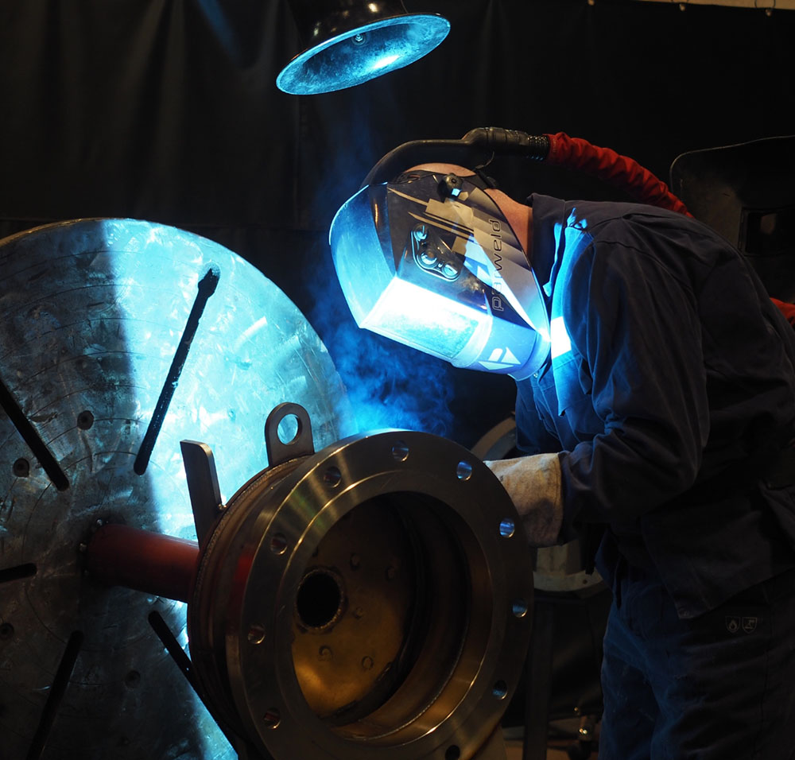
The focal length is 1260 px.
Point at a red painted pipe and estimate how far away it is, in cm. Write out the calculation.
Location: (143, 560)
Opposite edges: (87, 548), (195, 572)
Apparent span = √((195 - 87)² + (572 - 548)²) = 111 px
Actual span ≈ 13.1 cm
Depth = focal length · actual span / apparent span = 1260 · 13.1 / 111 = 148.7 cm
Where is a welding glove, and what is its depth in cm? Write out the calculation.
Location: (534, 494)
Opposite edges: (520, 456), (552, 544)
Apparent span = √((552 - 520)² + (544 - 456)²) = 94 px
Actual span ≈ 12.1 cm
Depth = focal length · actual span / apparent span = 1260 · 12.1 / 94 = 162.2 cm
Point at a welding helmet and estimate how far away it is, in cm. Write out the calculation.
Location: (440, 272)
Opposite edges: (350, 199), (545, 358)
Apparent span = √((545 - 350)² + (358 - 199)²) = 252 px
Actual span ≈ 36.9 cm
Depth = focal length · actual span / apparent span = 1260 · 36.9 / 252 = 184.5 cm
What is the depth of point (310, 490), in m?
1.246
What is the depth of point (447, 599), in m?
1.412
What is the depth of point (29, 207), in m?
2.440
